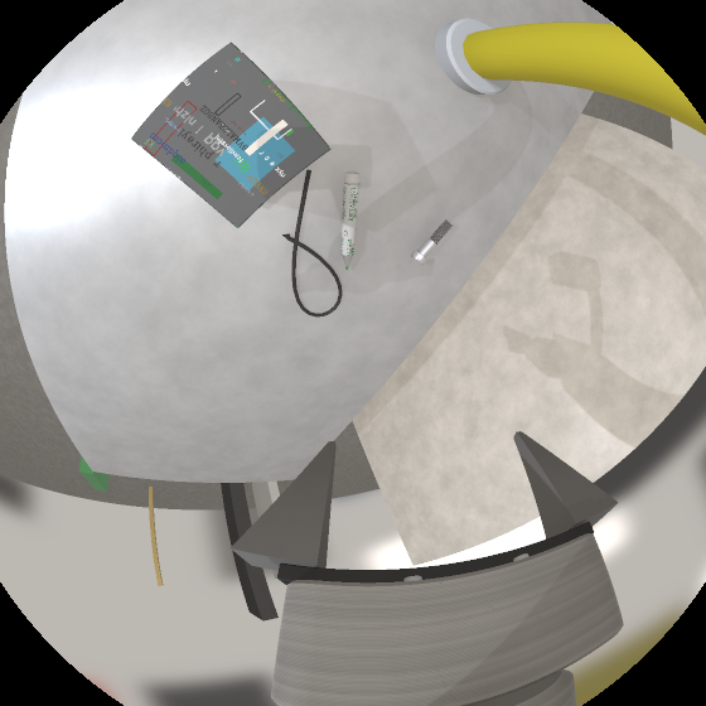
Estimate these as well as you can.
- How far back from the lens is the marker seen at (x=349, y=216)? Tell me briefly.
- The depth of the marker seen at (x=349, y=216) is 0.215m.
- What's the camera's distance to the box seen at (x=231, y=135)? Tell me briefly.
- The camera is separated from the box seen at (x=231, y=135) by 0.086m.
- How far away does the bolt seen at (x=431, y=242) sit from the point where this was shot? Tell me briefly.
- The distance between the lens and the bolt seen at (x=431, y=242) is 0.264m.
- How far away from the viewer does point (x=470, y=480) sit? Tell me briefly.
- Along the camera's viewing axis, point (x=470, y=480) is 0.564m out.
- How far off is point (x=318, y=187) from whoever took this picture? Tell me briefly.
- Point (x=318, y=187) has a depth from the camera of 0.198m.
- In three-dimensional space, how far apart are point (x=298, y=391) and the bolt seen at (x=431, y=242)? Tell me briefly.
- The direct distance between point (x=298, y=391) and the bolt seen at (x=431, y=242) works out to 0.282m.
